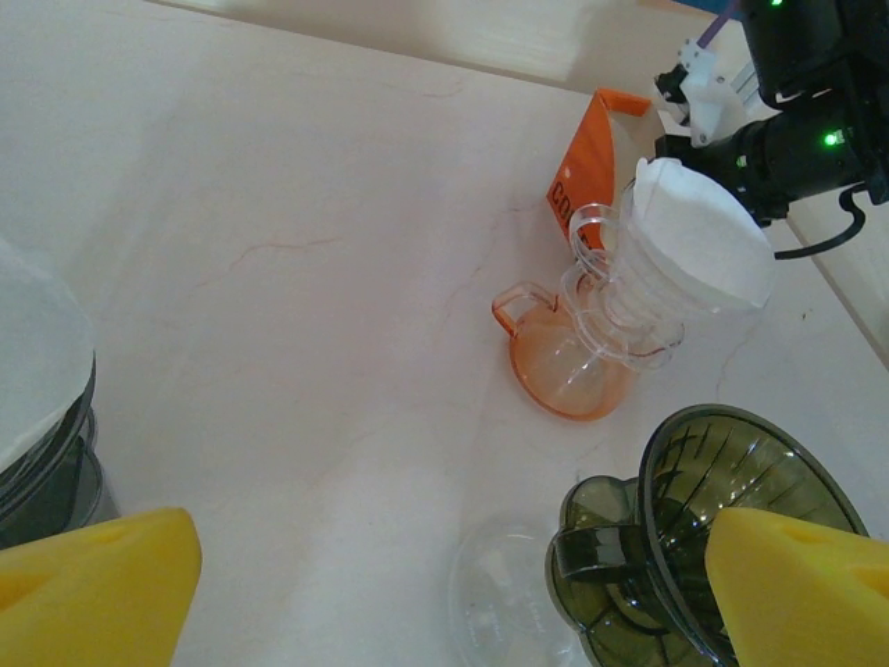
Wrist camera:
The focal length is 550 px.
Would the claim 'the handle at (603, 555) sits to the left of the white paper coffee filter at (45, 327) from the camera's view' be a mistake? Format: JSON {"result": "yes"}
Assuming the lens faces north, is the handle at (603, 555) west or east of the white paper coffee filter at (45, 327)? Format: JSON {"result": "east"}
